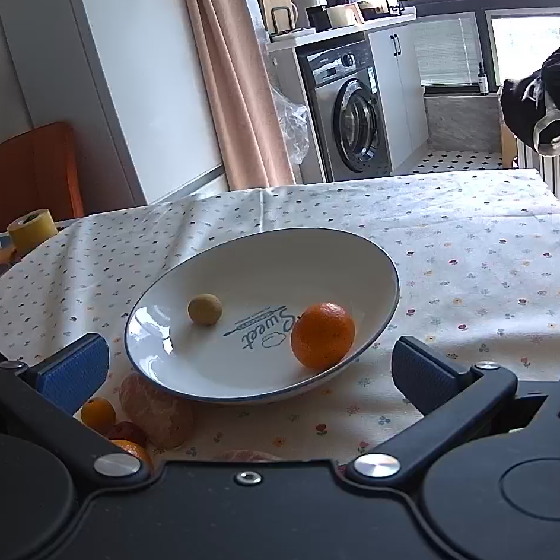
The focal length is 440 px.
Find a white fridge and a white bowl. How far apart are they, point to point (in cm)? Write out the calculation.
White fridge: at (94, 18), depth ≈ 102.6 cm
White bowl: at (266, 277), depth ≈ 39.6 cm
Gap across the image ≈ 74.0 cm
Depth gap = 102.6 − 39.6 = 63.0 cm
Straight-line distance = √(gap across the image² + depth gap²) = √(74.0² + 63.0²) = 97.2 cm
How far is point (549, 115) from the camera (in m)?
0.944
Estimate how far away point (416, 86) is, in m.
2.542
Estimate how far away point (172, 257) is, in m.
0.501
